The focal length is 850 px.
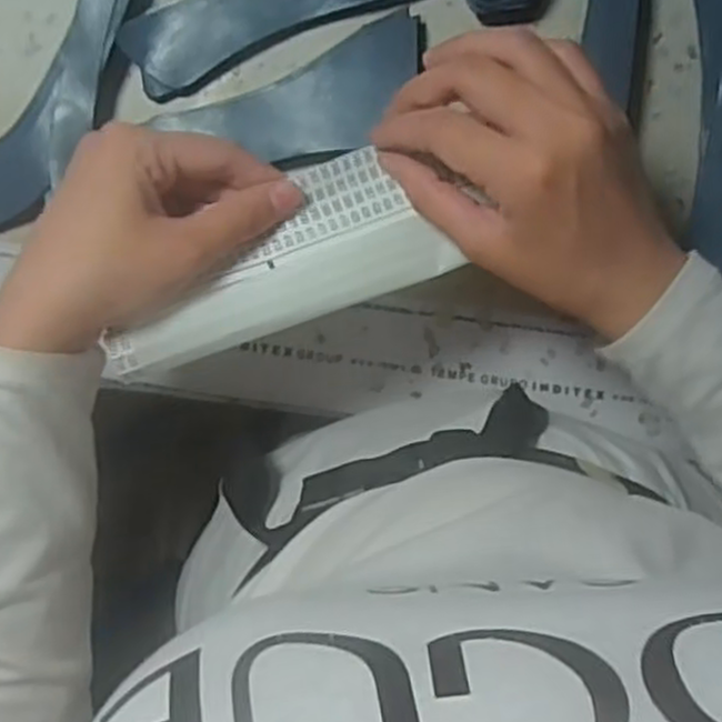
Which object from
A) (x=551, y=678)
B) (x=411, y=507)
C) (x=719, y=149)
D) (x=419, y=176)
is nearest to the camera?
(x=551, y=678)

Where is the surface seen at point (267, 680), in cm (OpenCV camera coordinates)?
(-2.0, 6.7, 18.0)

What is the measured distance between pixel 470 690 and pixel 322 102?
0.334m

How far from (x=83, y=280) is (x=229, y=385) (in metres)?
0.174

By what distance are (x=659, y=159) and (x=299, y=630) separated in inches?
14.17

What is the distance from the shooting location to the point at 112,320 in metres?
0.305

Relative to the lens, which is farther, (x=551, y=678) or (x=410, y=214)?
(x=410, y=214)

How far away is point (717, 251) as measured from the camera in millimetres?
391

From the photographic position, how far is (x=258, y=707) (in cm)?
17.6

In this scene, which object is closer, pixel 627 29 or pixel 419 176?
pixel 419 176

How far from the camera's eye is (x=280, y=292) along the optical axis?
13.40 inches

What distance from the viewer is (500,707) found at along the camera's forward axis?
17.4 centimetres

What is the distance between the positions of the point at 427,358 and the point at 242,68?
0.186m

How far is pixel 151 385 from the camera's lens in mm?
464

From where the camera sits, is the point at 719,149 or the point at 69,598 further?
the point at 719,149

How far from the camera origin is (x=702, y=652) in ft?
0.594

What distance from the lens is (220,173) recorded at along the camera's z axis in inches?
12.99

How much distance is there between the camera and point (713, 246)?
39.2 centimetres

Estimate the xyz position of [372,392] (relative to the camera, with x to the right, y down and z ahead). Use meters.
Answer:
(0.006, 0.017, 0.458)

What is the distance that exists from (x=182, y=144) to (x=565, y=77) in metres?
0.144

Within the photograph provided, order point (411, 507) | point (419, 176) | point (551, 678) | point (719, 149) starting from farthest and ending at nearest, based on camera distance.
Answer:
point (719, 149)
point (419, 176)
point (411, 507)
point (551, 678)

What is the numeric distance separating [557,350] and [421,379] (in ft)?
0.244

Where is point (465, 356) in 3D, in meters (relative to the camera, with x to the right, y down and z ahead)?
(0.056, -0.003, 0.455)
